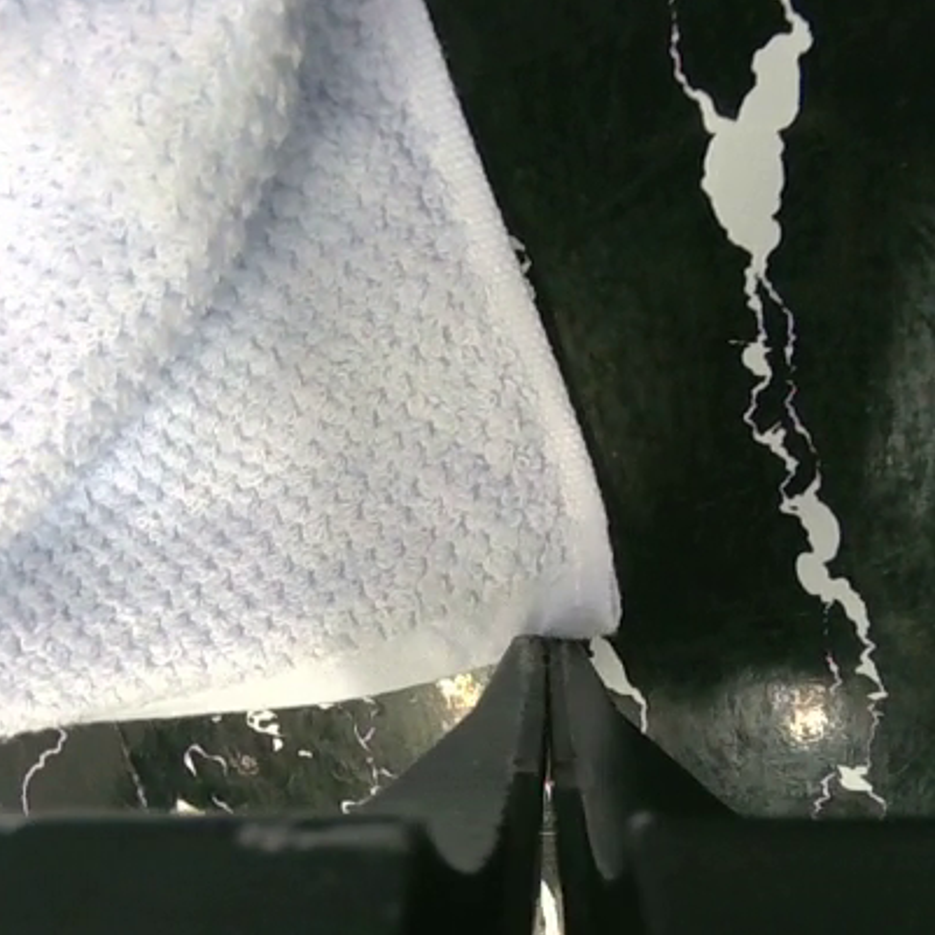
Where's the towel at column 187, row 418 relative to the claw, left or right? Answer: left
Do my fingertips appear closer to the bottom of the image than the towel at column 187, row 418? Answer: yes
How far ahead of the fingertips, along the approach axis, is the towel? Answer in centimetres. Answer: 2.4 cm
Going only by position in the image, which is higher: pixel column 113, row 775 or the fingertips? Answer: the fingertips
